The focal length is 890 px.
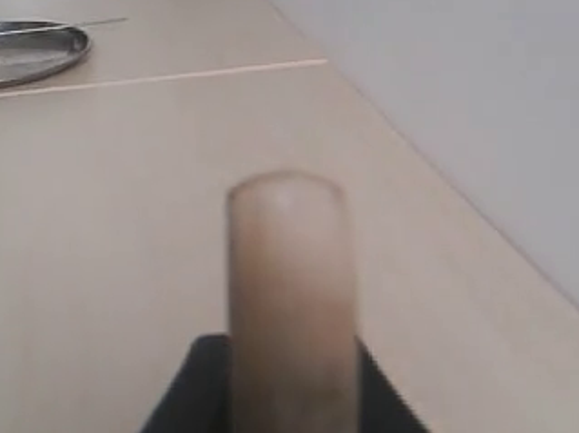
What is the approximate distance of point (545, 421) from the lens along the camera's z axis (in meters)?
0.411

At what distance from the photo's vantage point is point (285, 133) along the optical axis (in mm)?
700

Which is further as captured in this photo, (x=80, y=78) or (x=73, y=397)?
(x=80, y=78)

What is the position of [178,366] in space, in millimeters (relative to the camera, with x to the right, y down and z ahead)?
(-55, 74, 448)

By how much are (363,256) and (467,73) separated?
13.7 cm

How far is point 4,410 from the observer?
42.0 cm

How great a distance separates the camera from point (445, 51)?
0.591 m

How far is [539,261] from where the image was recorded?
0.517 meters

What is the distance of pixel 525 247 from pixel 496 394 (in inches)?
5.04

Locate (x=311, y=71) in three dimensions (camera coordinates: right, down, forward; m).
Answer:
(0.020, -0.135, 0.824)

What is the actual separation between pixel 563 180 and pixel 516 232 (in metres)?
0.069

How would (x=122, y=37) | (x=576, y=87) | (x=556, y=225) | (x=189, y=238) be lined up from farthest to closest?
(x=122, y=37) → (x=189, y=238) → (x=556, y=225) → (x=576, y=87)

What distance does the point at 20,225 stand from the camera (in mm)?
575

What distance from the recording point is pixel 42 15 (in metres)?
1.000

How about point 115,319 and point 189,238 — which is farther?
point 189,238

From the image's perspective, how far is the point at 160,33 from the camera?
94.0 centimetres

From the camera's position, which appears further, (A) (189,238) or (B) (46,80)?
(B) (46,80)

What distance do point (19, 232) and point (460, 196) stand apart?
0.947ft

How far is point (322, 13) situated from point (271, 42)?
7.7 cm

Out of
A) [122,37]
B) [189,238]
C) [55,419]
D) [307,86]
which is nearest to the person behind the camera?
[55,419]

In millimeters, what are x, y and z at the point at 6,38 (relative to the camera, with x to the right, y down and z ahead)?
(-294, -184, 911)

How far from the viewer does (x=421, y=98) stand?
2.104 ft

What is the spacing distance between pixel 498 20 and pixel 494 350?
0.625 feet
